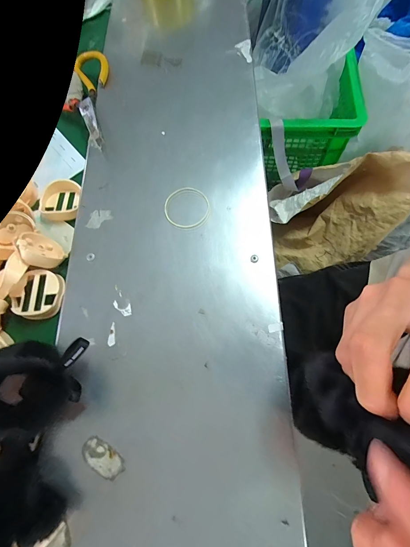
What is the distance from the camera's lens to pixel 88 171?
37.0cm

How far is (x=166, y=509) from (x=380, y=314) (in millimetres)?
251

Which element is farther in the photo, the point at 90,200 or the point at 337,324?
the point at 337,324

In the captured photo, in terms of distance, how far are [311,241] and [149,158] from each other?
462 millimetres

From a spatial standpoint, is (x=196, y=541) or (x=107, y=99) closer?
(x=196, y=541)

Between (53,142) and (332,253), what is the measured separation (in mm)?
585

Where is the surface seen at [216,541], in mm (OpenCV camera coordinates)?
(11, 228, 253)

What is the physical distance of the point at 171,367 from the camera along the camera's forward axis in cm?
29.3

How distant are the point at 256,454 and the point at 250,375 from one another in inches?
2.66

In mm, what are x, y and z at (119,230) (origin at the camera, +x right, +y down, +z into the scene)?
(-102, -54, 345)

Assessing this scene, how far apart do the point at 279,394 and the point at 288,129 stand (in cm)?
58.5

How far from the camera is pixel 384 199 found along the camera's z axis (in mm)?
529

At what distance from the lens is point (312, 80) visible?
20.87 inches

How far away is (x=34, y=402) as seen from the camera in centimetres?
24.2

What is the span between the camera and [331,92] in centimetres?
66.5

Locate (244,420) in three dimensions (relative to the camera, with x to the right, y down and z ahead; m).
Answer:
(0.039, 0.140, 0.274)

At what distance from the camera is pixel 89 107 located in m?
0.399

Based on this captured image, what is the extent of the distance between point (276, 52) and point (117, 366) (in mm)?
832

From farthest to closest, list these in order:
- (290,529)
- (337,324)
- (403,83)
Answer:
1. (403,83)
2. (337,324)
3. (290,529)

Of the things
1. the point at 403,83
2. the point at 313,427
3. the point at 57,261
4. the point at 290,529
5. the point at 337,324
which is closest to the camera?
the point at 313,427

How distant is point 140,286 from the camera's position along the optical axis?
1.060 feet

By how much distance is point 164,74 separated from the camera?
41.7 cm

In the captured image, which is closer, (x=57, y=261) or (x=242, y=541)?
(x=242, y=541)
